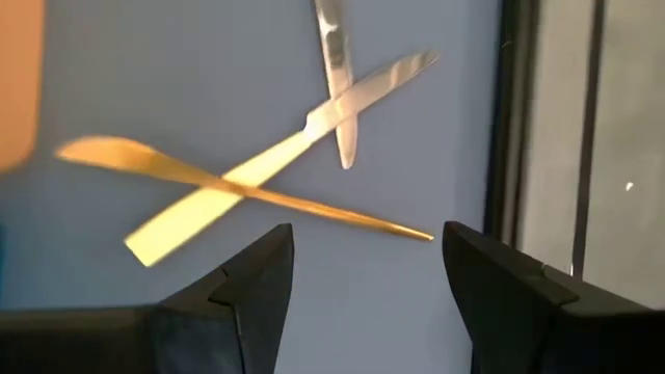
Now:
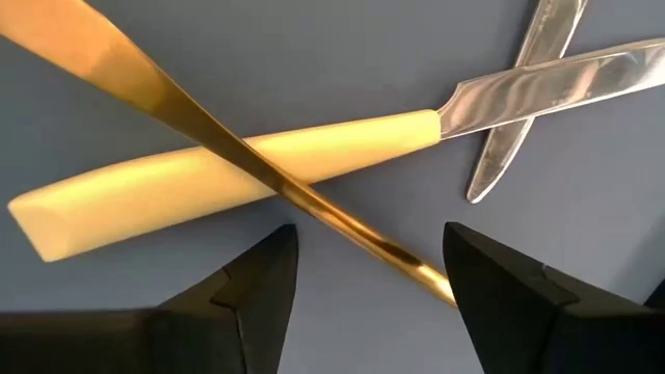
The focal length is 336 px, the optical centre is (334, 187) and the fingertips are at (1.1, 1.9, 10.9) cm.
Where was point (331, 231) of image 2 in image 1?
[285, 209]
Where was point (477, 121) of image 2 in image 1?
[326, 129]
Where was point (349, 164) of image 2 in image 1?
[273, 169]
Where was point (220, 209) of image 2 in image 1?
[219, 215]
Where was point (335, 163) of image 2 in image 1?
[266, 171]
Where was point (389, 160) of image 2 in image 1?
[292, 162]
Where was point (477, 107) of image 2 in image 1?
[323, 122]
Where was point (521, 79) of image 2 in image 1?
[339, 100]
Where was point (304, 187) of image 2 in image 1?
[257, 189]
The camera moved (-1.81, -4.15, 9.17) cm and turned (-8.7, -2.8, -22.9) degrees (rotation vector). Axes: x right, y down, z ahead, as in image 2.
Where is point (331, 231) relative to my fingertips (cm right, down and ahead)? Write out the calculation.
Same point in image 1: (285, 209)
Lens distortion: small
Without the rotation = (285, 209) rotated by (8.7, 2.8, 22.9) degrees = (306, 142)
Shift in y = 142 - 231 = -89 px
Pixels from centre = 142 - 187 = -45 px
Depth = (focal length * move down - pixels from centre * move ahead) / shift = (336 * (-4.15) - (-45) * 9.17) / (-89) = (-1394.4 - (-412.65)) / (-89) = -981.75 / (-89) = 11.0 cm
Right of the camera = (x - centre x) * depth / focal length = (331 - 334) * 11.0 / 336 = -0.1 cm
Down from the camera = (y - centre y) * depth / focal length = (231 - 187) * 11.0 / 336 = 1.4 cm
Offset = (right, down, depth) - fingertips = (-0.1, 1.4, 11.0) - (1.1, 1.9, 10.9) = (-1.2, -0.5, 0.1) cm
Would closing now pinch that exact spot? yes
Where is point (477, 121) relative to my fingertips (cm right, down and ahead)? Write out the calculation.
Same point in image 1: (326, 129)
Lens distortion: small
Without the rotation = (326, 129) rotated by (8.7, 2.8, 22.9) degrees = (377, 81)
Shift in x = 377 - 477 = -100 px
Pixels from centre = 377 - 334 = 43 px
Depth = (focal length * move right - pixels from centre * move ahead) / shift = (336 * (-1.81) - 43 * 9.17) / (-100) = (-608.16 - 394.31) / (-100) = -1002.47 / (-100) = 10.0 cm
Right of the camera = (x - centre x) * depth / focal length = (477 - 334) * 10.0 / 336 = 4.3 cm
Down from the camera = (y - centre y) * depth / focal length = (121 - 187) * 10.0 / 336 = -2.0 cm
Offset = (right, down, depth) - fingertips = (4.3, -2.0, 10.0) - (1.1, 1.9, 10.9) = (3.2, -3.9, -0.9) cm
Would closing now pinch that exact spot? no
